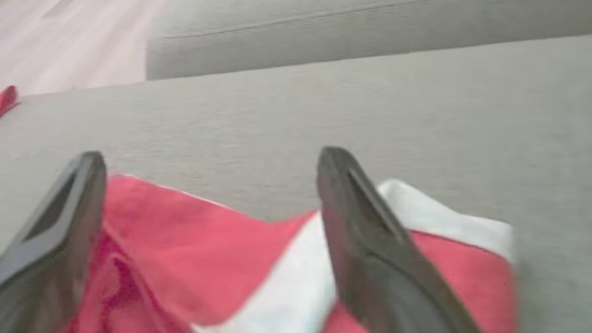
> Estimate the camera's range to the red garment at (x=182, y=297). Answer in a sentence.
The range from the camera to the red garment at (x=182, y=297) is 0.173 m.
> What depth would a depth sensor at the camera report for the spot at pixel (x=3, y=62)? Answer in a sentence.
The spot at pixel (x=3, y=62) lies at roughly 1.559 m from the camera.
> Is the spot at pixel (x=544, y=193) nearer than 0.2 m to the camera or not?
No
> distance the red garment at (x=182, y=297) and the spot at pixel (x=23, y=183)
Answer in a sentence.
The 3D distance between the red garment at (x=182, y=297) and the spot at pixel (x=23, y=183) comes to 0.248 m.
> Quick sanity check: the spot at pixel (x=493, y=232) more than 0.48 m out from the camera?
No
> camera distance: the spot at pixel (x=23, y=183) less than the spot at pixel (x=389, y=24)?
Yes
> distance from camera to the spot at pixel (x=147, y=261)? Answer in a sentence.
As far as I can tell, the spot at pixel (x=147, y=261) is 0.188 m from the camera.
